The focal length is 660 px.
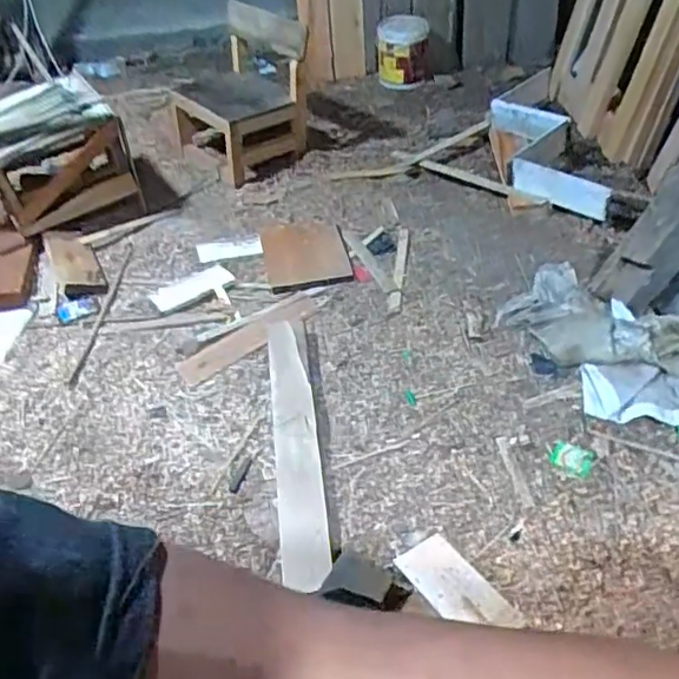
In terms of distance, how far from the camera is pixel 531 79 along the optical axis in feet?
7.943

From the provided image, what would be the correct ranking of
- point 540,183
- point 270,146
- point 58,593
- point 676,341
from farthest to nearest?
point 270,146 → point 540,183 → point 676,341 → point 58,593

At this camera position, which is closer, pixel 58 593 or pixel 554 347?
pixel 58 593

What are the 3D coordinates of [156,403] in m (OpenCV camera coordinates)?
(-0.372, 0.130, 1.343)

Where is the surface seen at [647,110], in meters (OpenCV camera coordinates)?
(0.881, -0.655, 1.892)

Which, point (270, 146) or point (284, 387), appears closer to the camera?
point (284, 387)

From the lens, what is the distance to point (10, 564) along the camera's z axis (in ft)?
0.653

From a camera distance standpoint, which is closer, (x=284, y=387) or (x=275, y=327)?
(x=284, y=387)

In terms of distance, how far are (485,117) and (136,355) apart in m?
1.490

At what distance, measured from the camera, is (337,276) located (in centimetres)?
162.4

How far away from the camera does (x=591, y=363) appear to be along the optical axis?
1320 millimetres

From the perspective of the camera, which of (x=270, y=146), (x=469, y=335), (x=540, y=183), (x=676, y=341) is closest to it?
(x=676, y=341)

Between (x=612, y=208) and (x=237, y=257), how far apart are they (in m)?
0.968

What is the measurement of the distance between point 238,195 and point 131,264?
42.2 centimetres

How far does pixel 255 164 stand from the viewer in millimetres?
2119

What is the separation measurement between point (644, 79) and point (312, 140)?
1111mm

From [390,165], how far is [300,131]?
0.301 metres

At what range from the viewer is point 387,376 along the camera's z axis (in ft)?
4.505

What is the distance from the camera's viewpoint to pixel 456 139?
2.247m

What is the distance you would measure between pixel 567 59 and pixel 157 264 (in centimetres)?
165.0

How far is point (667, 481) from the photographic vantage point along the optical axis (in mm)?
1123

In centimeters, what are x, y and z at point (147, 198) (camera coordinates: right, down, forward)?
(-54.3, -40.0, 187.9)

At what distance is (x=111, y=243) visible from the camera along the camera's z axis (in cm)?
176.0
